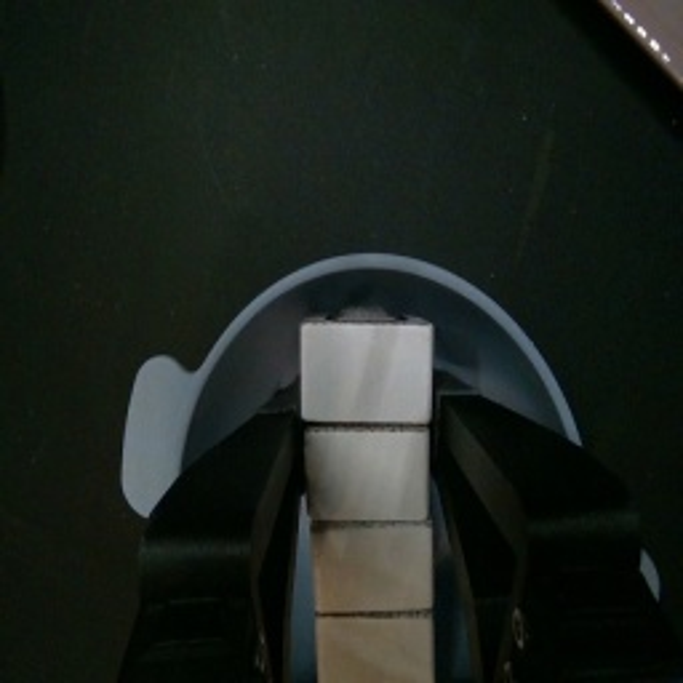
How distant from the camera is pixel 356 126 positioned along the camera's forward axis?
0.156 m

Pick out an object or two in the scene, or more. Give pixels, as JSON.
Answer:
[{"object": "blocky white core", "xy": [372, 374]}]

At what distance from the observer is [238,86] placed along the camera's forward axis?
163 millimetres

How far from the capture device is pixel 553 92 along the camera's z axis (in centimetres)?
14.4

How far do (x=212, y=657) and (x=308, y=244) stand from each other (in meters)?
0.117

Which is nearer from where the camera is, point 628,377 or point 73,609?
point 628,377

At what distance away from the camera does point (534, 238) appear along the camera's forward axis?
14.8 cm

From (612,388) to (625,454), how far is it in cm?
1.9

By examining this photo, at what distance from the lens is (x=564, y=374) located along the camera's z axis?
0.149 meters

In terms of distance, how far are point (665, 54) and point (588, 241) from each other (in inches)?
1.95

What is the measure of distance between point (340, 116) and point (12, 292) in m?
0.158

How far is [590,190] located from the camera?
0.144 metres

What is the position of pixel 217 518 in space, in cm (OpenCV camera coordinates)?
(-2.2, 2.3, 7.3)

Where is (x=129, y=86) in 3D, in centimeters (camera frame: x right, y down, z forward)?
(-8.8, -7.8, 17.1)

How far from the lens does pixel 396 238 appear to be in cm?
15.6

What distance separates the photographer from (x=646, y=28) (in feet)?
0.449

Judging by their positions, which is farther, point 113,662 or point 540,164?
point 113,662
